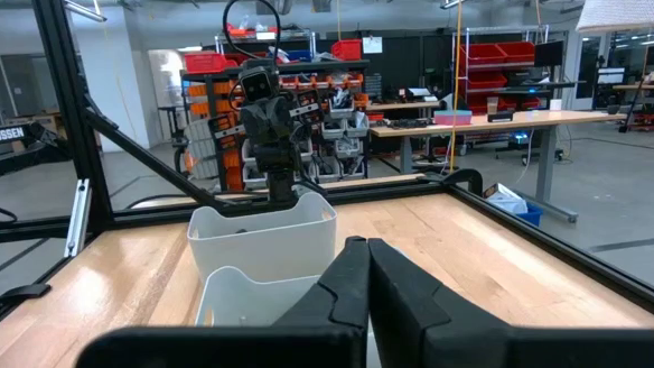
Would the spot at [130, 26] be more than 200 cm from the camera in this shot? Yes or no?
Yes.
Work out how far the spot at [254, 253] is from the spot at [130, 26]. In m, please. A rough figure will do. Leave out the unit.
5.31
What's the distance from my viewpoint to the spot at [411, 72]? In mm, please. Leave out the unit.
4418
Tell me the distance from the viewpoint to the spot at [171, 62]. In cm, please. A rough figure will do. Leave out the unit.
486
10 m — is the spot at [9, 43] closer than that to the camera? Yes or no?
Yes.
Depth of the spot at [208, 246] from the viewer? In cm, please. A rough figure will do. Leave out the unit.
44
